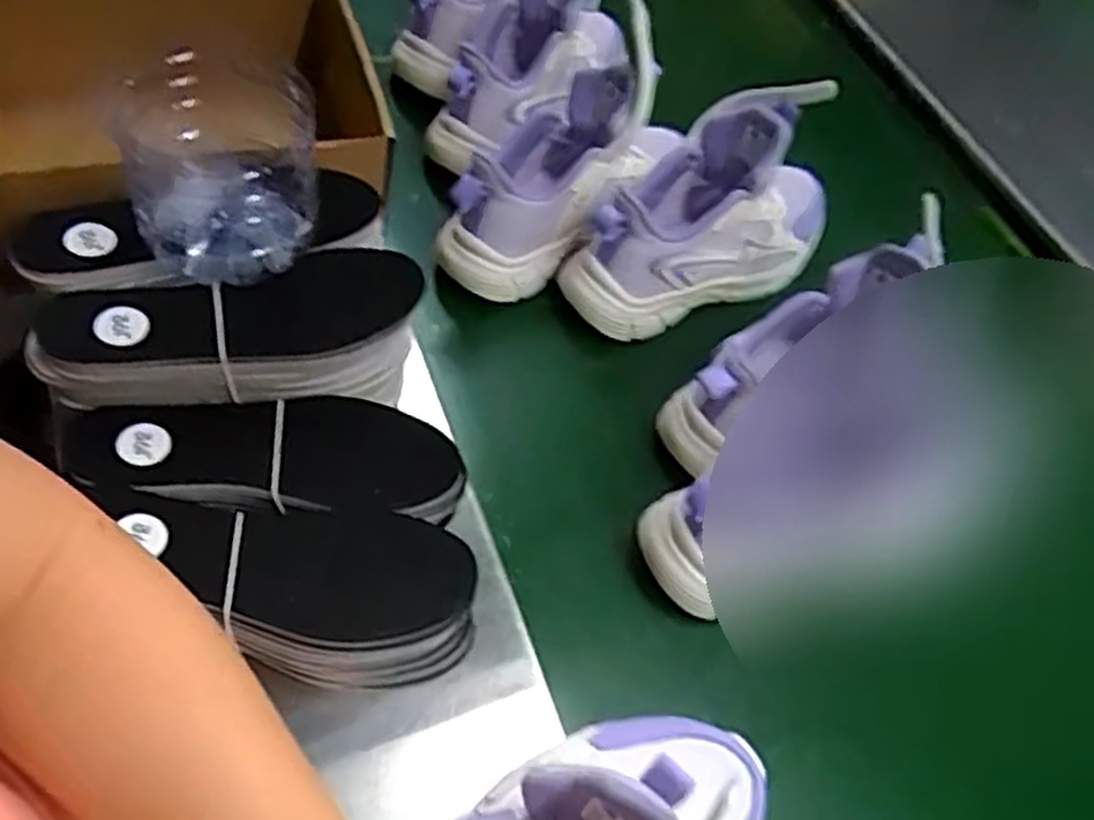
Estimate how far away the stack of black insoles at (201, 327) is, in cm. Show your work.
Edge pixels: (28, 330), (412, 327)
True span parallel to the image plane ≈ 22.1 cm
Span in the image = √((412 - 28)² + (330 - 327)²) = 384 px
Focal length ≈ 870 px
Distance = focal length × true span / span in the image = 870 × 22.1 / 384 = 50.1 cm
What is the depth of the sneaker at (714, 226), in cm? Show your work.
Edge pixels: (578, 315), (838, 86)
True span parallel to the image plane ≈ 25.1 cm
Span in the image = √((838 - 578)² + (315 - 86)²) = 346 px
Distance = focal length × true span / span in the image = 870 × 25.1 / 346 = 63.1 cm
